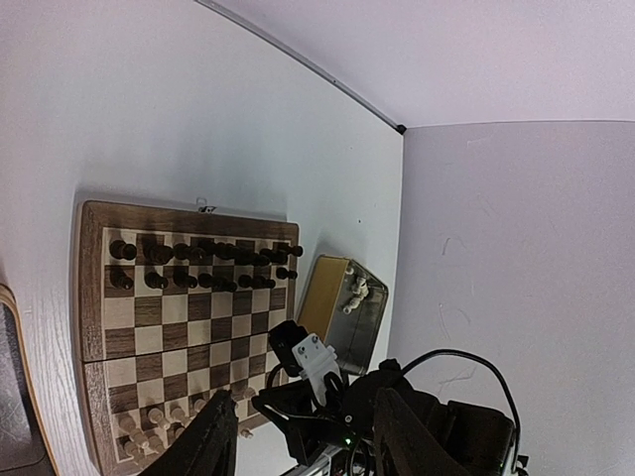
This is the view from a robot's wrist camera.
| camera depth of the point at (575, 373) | 21.7 inches. |
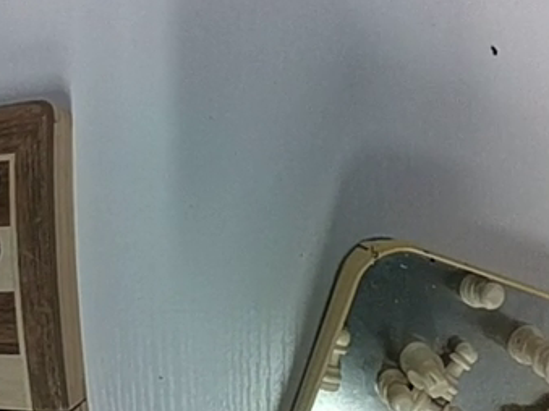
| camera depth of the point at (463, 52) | 10.0 inches. |
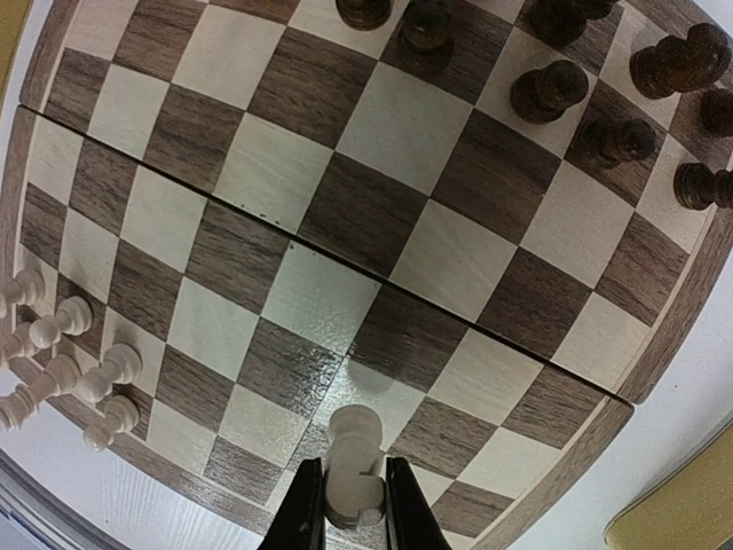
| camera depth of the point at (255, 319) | 5.0 inches. |
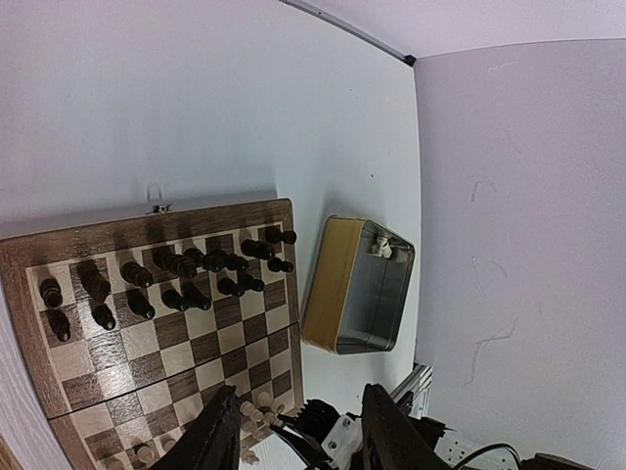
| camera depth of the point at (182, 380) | 10.8 inches. |
